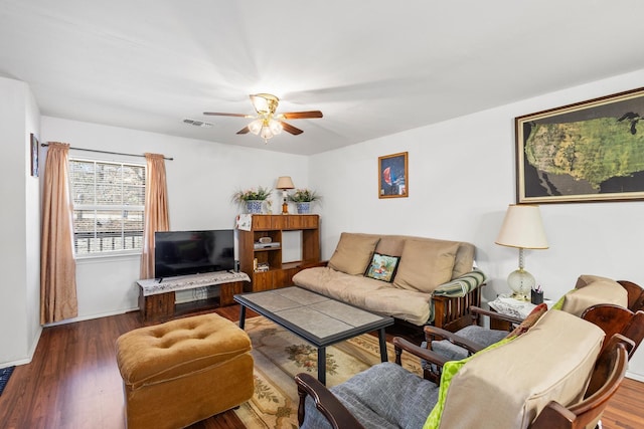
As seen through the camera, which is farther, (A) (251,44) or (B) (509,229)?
(B) (509,229)

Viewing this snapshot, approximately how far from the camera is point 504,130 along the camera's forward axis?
3041mm

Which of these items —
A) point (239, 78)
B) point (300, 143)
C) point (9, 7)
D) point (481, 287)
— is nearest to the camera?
point (9, 7)

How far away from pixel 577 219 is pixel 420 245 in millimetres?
1460

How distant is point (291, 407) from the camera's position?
202cm

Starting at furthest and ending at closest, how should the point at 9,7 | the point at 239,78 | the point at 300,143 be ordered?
the point at 300,143 > the point at 239,78 > the point at 9,7

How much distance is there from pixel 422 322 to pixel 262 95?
8.25 feet

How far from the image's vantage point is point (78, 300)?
3.57 meters

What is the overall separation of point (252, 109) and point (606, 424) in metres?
3.72

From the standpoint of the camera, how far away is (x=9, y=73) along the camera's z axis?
7.79ft

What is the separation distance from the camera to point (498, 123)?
3.08 m

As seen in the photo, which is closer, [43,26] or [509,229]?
[43,26]

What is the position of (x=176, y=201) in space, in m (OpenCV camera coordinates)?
(-2.09, -0.19, 4.23)

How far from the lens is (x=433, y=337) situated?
1916mm

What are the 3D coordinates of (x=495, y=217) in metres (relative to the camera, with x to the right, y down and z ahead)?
(1.84, 0.03, 3.13)

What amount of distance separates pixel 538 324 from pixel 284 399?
1.80 metres

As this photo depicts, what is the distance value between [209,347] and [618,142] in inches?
136

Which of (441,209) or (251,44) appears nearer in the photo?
(251,44)

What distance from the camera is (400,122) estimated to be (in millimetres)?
3592

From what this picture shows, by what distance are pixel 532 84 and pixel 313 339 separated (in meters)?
2.79

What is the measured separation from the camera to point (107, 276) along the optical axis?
12.3 ft

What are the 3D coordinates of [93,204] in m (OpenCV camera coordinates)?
(-2.87, -0.13, 3.69)

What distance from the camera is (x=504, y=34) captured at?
183 centimetres
